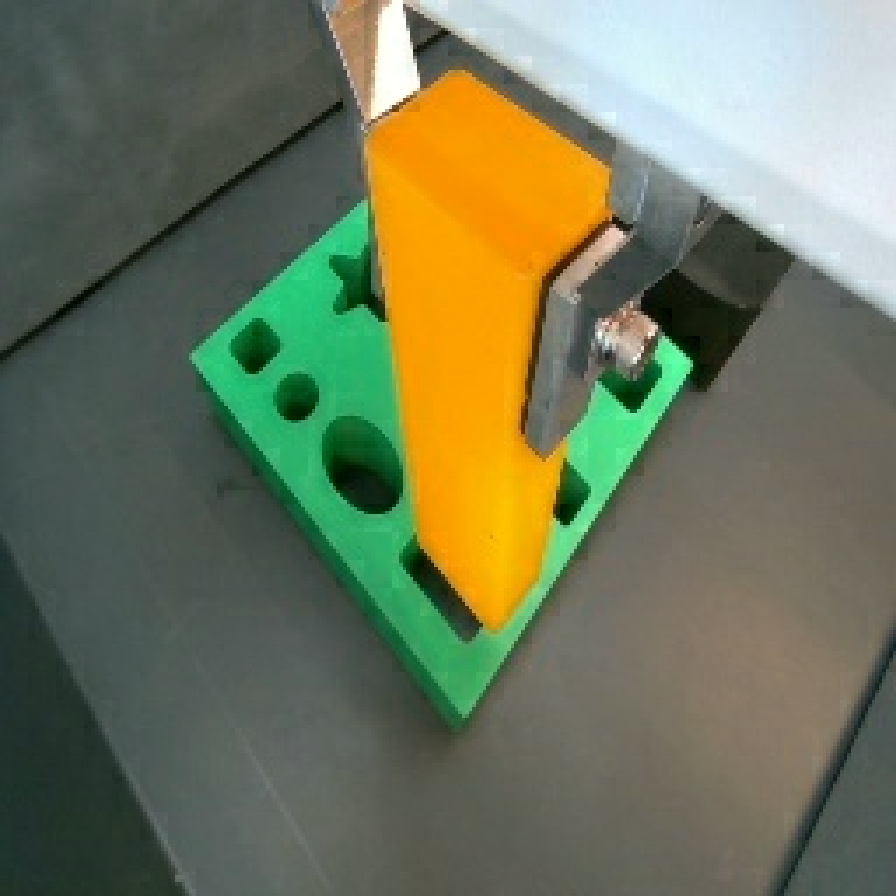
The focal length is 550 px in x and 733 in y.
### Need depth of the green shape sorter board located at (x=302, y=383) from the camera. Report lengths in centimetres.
34 cm.

